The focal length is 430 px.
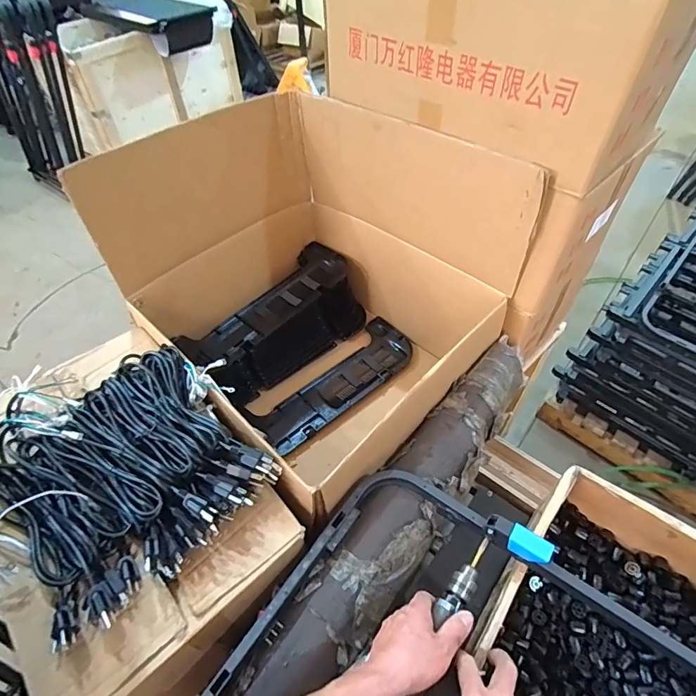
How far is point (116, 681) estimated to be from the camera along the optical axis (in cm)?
50.3

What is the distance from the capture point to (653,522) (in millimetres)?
678

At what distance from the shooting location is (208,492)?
0.626 m

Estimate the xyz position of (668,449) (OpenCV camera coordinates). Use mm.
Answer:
(1118, 354, 1515)

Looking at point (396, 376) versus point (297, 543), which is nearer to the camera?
point (297, 543)

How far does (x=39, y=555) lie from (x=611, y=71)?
97.9 centimetres

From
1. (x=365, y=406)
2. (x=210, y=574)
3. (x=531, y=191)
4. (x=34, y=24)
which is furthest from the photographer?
(x=34, y=24)

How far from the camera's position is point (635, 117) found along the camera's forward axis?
63.3cm

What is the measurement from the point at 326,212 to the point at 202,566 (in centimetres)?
82.6

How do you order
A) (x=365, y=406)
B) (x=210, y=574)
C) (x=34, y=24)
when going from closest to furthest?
1. (x=210, y=574)
2. (x=365, y=406)
3. (x=34, y=24)

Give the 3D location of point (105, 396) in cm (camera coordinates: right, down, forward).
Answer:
(-39.5, 8.0, 70.8)

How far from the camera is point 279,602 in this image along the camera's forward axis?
57.0cm

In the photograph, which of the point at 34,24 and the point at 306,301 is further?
the point at 34,24

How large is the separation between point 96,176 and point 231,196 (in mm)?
284

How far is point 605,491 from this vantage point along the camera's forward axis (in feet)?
2.280

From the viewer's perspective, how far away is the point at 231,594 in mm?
556

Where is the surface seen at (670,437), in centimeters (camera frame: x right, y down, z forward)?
(111.4, 31.0, 150.3)

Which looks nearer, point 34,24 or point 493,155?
point 493,155

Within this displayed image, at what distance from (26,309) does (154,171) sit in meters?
1.836

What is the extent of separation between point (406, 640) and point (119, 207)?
80.3cm

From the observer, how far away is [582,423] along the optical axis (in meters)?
1.640

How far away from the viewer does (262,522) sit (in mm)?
617

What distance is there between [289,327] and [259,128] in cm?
42.5
